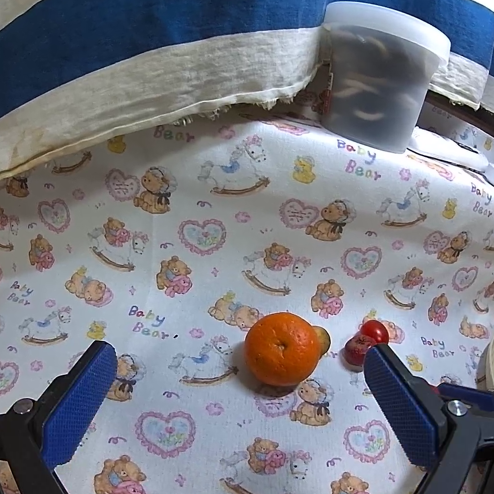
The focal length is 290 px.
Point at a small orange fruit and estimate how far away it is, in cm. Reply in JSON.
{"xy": [283, 350], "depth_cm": 17.3}
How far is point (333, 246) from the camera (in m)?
0.225
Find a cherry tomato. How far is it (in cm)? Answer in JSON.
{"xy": [373, 328], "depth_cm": 21.7}
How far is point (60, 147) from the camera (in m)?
0.142
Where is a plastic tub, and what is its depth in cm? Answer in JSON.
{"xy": [386, 53], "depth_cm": 14.4}
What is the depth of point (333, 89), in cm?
18.9
